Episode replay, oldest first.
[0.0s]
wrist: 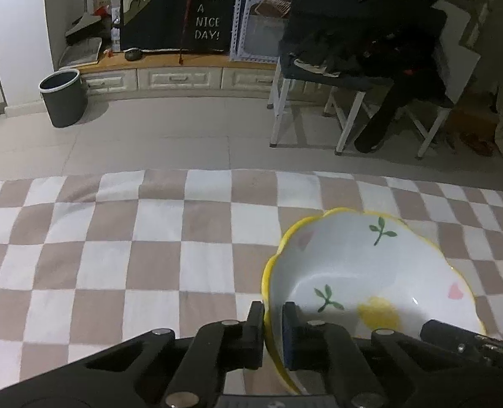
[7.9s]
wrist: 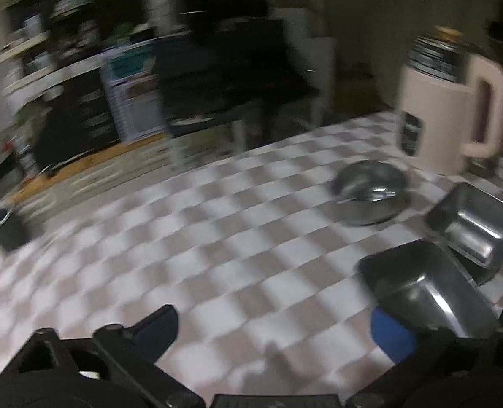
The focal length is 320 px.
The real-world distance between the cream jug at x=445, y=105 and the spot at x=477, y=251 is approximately 217 mm.
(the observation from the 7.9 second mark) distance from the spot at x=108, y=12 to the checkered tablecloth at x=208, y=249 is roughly 1997 mm
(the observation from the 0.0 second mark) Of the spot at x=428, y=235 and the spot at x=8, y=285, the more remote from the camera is the spot at x=428, y=235.
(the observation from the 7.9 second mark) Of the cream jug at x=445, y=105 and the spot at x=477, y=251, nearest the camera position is the spot at x=477, y=251.
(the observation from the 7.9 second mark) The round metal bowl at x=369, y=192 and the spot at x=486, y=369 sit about 360 mm from each other.
